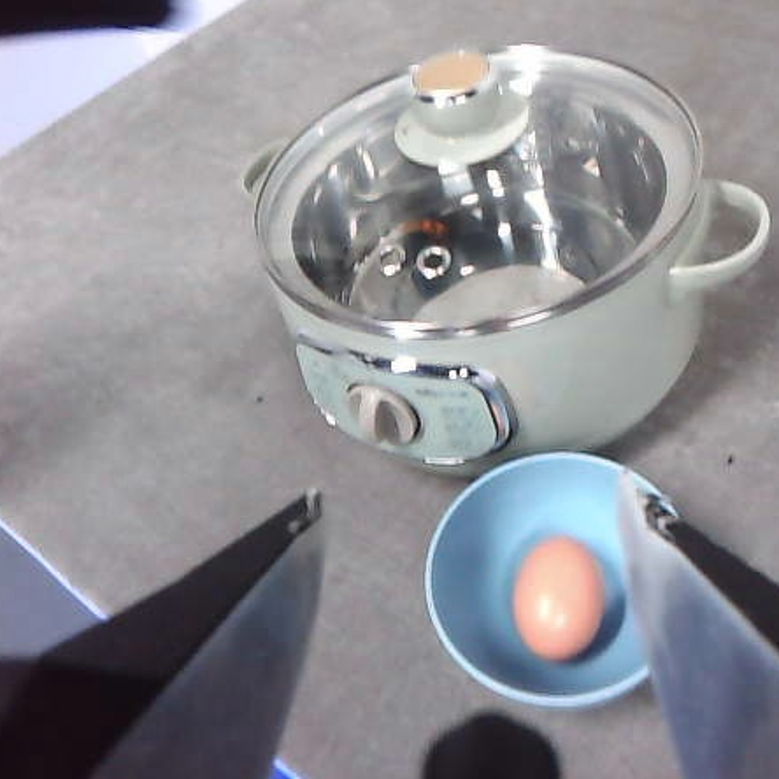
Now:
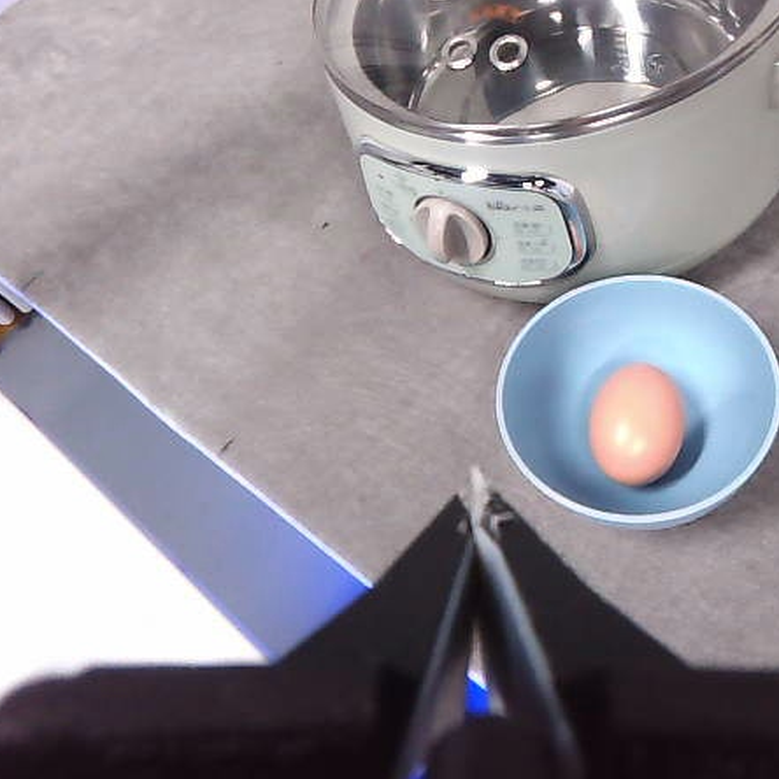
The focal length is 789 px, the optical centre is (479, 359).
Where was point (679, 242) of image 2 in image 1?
[594, 422]
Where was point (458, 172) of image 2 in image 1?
[389, 362]
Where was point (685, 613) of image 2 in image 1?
out of view
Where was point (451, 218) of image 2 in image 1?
[382, 403]
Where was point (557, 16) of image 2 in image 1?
[478, 213]
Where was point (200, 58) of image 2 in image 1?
[143, 239]
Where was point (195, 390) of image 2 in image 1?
[118, 571]
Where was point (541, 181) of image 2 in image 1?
[465, 371]
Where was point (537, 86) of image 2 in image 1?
[461, 271]
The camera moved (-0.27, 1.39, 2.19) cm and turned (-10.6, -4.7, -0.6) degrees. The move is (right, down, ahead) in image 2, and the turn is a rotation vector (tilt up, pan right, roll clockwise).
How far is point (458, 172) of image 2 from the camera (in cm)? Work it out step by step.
In image 1: (389, 362)
Lens distortion: small
Corrected for the turn = (389, 362) rotated by (10.6, 4.7, 0.6) degrees = (454, 214)
Shift in y = 214 - 172 = 42 px
Pixels from centre = 214 - 359 = -145 px
Depth = (focal length · move down - pixels from centre · move ahead) / shift = (789 · 1.39 - (-145) · 2.19) / 42 = (1096.71 - (-317.55)) / 42 = 1414.26 / 42 = 33.7 cm
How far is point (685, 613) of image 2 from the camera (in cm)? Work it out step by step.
In image 1: out of view, so can't triangulate
Estimated depth ≈ 34.5 cm
